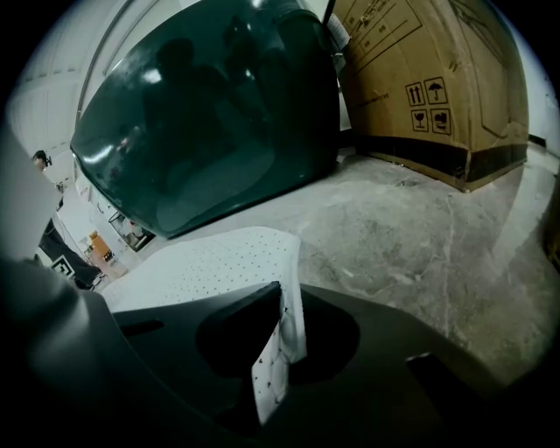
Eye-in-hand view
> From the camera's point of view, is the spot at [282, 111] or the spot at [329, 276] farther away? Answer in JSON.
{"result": "spot at [282, 111]"}
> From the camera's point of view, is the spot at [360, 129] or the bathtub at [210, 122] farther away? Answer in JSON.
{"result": "spot at [360, 129]"}
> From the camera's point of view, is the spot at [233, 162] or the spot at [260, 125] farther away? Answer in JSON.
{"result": "spot at [233, 162]"}
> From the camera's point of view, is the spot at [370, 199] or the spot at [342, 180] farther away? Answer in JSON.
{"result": "spot at [342, 180]"}
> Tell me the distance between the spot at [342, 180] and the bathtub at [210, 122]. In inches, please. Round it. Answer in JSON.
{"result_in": 13}
